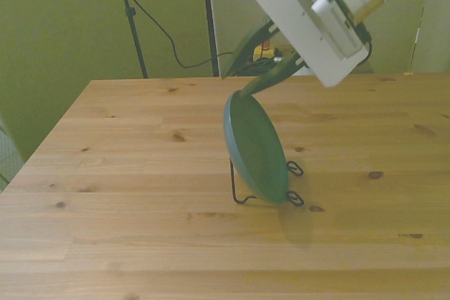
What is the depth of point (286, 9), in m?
0.460
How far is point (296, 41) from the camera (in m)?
0.485
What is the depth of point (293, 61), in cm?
50.7
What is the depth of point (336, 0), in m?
0.456
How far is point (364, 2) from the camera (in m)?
0.450
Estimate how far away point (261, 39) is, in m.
0.479
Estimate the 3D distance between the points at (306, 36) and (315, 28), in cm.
1.5
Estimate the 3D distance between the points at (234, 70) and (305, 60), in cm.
9.9
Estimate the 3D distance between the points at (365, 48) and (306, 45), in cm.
9.9
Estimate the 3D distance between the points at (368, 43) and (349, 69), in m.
0.046
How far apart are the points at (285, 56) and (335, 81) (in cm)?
8.2
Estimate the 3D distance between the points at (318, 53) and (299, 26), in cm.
4.9
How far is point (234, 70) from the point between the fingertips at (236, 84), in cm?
2.9
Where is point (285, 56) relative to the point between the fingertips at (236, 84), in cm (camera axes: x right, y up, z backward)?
6.8, 3.9, 0.4
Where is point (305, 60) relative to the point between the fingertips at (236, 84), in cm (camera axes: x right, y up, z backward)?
9.6, 3.2, 0.6
